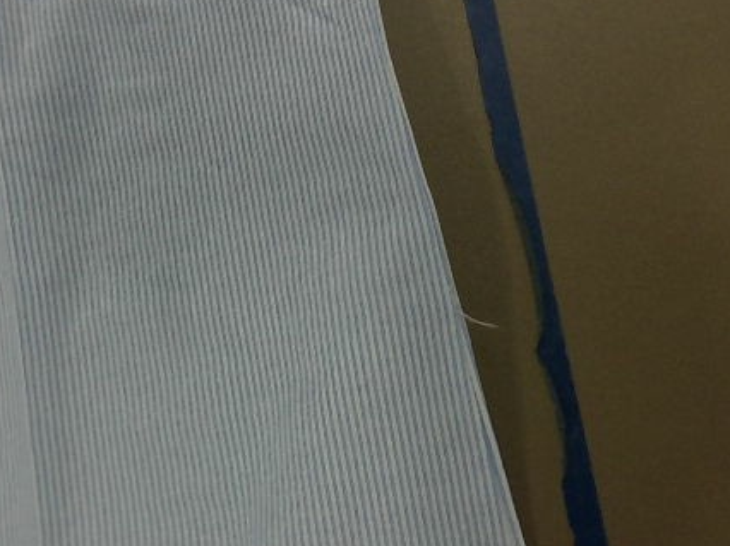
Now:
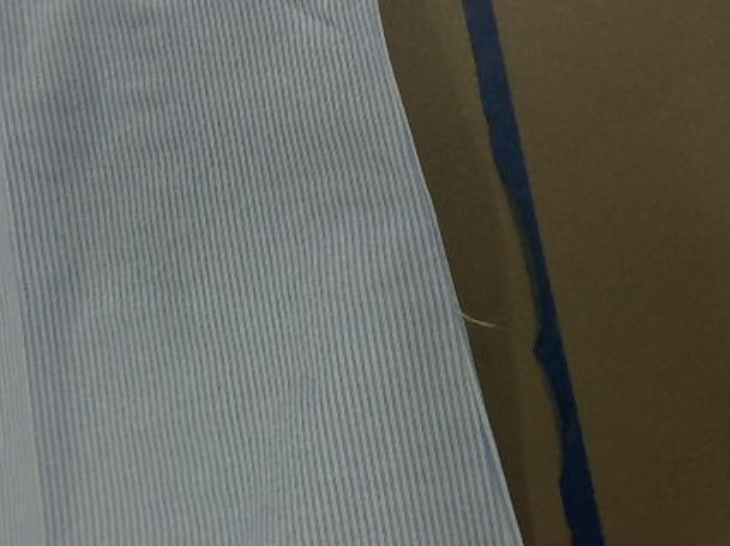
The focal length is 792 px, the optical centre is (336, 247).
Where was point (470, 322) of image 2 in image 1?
[471, 322]
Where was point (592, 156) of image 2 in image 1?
[594, 155]
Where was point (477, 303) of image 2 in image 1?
[479, 303]
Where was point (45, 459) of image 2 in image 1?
[42, 461]
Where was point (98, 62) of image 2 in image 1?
[95, 60]
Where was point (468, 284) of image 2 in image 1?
[470, 285]
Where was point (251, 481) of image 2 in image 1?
[250, 484]
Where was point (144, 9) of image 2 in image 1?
[142, 6]
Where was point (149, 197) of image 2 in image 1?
[147, 196]
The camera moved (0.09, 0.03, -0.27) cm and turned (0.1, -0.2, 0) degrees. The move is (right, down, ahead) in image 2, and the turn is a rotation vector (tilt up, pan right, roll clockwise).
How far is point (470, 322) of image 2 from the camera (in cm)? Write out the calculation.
Match in image 1: (471, 322)
Lens distortion: small
With the camera's turn undone = (471, 322) rotated by (-0.1, 0.2, 0) degrees = (474, 323)
Disparity in x = 474 - 470 = 4 px, too small to triangulate
Depth ≈ 25.9 cm
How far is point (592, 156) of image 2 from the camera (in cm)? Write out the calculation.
Match in image 1: (594, 155)
Lens distortion: small
With the camera's turn undone = (594, 155) rotated by (-0.1, 0.2, 0) degrees = (597, 156)
Disparity in x = 597 - 592 = 5 px, too small to triangulate
Depth ≈ 26.1 cm
